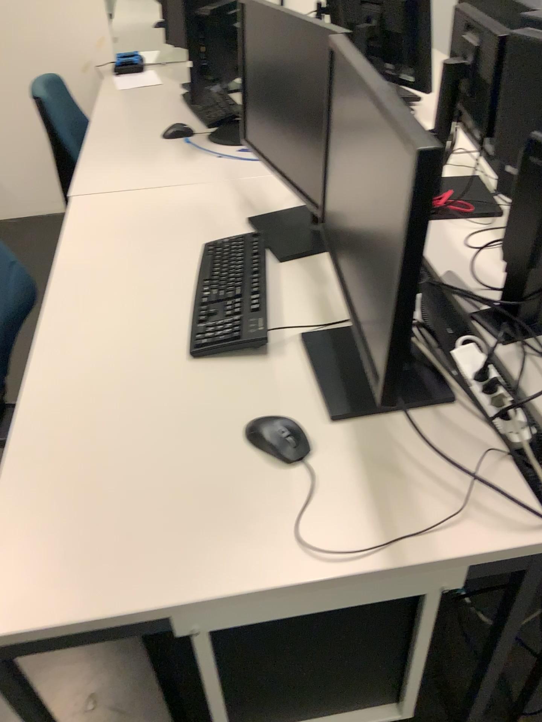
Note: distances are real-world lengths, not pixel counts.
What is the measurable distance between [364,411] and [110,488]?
0.41 metres

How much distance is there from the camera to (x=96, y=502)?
910mm

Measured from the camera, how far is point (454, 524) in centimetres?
85

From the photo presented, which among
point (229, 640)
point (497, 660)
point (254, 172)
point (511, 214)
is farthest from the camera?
point (254, 172)

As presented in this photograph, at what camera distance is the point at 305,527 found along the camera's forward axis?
86 cm

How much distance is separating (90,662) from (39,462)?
73cm

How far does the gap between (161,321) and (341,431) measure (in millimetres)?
504

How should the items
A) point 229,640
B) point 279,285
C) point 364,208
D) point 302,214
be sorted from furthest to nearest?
point 302,214
point 279,285
point 229,640
point 364,208

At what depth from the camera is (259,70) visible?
1.53 meters

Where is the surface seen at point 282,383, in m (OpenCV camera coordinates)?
(0.02, 0.06, 1.11)

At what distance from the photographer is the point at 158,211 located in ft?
5.73

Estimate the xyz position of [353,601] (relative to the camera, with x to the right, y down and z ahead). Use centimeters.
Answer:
(12, 35, 86)

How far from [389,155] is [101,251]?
1.05 metres

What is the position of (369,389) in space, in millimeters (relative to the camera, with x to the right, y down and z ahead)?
(142, 51, 849)

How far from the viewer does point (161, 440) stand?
101 cm

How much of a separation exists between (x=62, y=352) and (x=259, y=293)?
427mm

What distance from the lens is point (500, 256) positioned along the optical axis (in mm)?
1415

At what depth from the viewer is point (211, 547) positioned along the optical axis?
0.84m

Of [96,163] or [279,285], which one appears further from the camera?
[96,163]

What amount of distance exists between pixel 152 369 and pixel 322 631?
561 millimetres

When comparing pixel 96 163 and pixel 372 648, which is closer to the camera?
pixel 372 648

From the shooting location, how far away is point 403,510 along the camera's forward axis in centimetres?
87

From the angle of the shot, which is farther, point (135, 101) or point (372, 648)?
point (135, 101)
